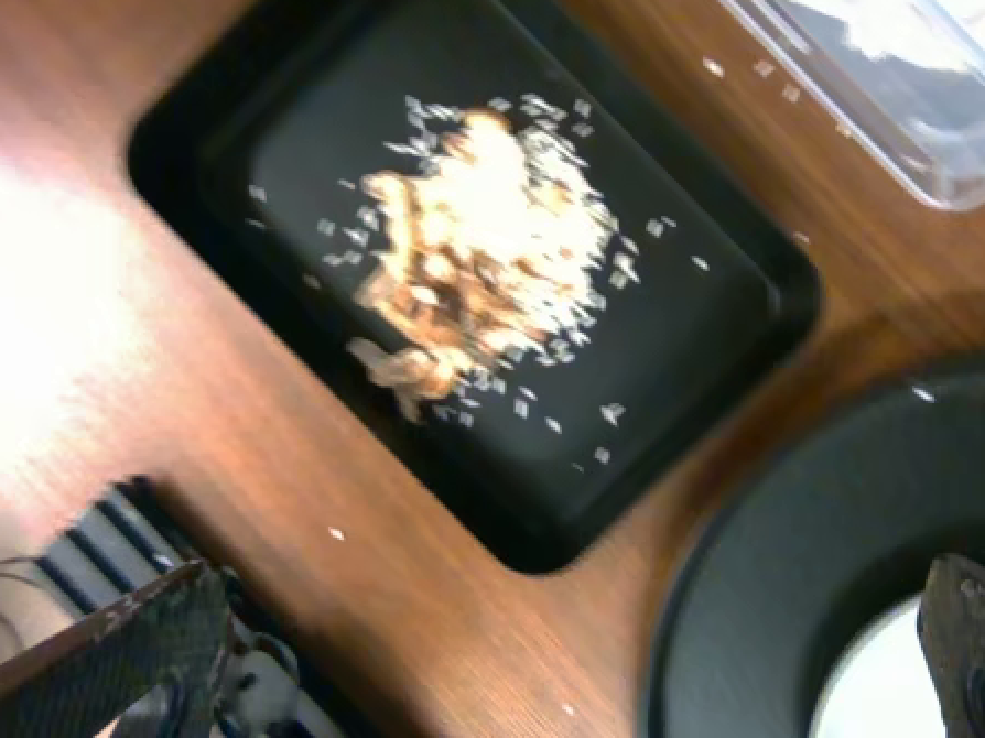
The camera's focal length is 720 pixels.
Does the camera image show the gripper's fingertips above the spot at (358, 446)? No.
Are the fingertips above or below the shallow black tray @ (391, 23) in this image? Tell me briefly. The fingertips appear below the shallow black tray @ (391, 23) in the image.
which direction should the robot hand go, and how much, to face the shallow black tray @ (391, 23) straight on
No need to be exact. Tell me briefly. You'd go 9 cm to the left and 6 cm up.
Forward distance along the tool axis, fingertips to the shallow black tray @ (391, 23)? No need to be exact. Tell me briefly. The shallow black tray @ (391, 23): 31 cm.
